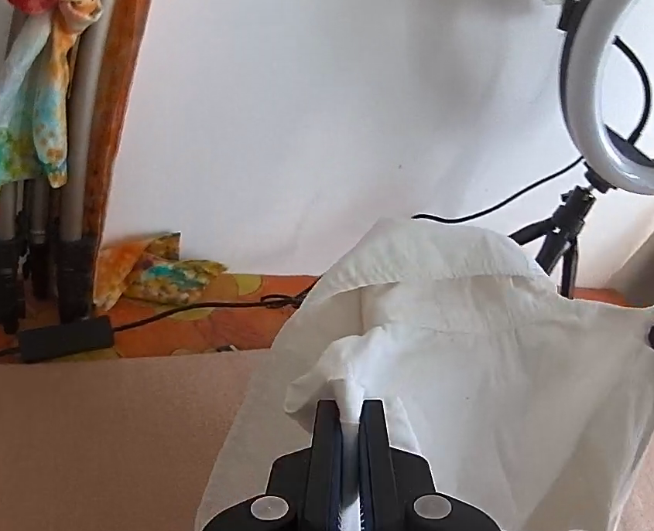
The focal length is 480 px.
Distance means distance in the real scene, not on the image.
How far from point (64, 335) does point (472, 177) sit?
0.396 metres

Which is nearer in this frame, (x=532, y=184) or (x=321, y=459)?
(x=321, y=459)

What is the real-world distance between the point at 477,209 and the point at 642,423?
32.4 centimetres

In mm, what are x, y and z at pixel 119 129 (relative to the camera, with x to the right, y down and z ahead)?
(-125, -82, 259)

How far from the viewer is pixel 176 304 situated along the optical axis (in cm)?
36.1

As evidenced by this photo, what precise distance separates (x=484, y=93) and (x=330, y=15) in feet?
0.563

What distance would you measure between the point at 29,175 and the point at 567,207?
0.433 meters

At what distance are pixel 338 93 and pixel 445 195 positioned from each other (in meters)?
0.172

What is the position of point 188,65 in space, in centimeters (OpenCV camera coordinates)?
(-9.4, -13.5, 29.2)

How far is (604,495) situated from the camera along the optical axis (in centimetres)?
17.7

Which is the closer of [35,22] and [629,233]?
[35,22]

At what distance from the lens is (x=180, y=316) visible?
357 mm

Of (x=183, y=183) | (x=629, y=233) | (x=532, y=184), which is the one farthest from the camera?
(x=629, y=233)

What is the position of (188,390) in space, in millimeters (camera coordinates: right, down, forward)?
(-93, 83, 301)

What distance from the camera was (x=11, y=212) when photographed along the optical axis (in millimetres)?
242

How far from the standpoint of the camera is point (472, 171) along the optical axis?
1.511ft

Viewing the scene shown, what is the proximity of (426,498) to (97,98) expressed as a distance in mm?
257

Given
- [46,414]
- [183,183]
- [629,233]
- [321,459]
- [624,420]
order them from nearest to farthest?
[321,459] < [624,420] < [46,414] < [183,183] < [629,233]

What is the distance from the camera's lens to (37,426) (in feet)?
0.774

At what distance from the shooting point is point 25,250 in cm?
28.1

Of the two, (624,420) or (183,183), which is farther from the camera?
(183,183)

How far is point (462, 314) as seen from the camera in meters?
0.203

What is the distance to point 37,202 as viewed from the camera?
0.250 m
